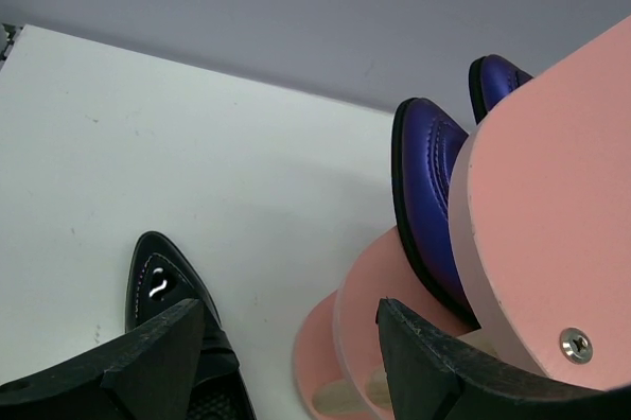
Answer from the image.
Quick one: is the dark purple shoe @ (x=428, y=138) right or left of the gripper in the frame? Right.
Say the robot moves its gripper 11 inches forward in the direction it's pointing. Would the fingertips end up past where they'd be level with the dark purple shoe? Yes.
